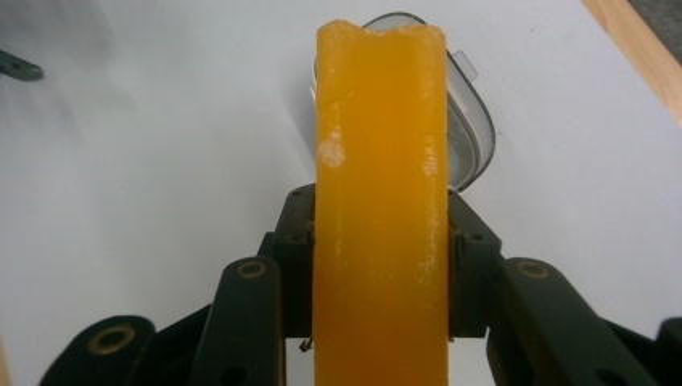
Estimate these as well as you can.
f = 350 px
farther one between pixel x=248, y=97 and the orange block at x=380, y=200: pixel x=248, y=97
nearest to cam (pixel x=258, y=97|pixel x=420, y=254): pixel x=420, y=254
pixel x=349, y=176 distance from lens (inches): 3.0
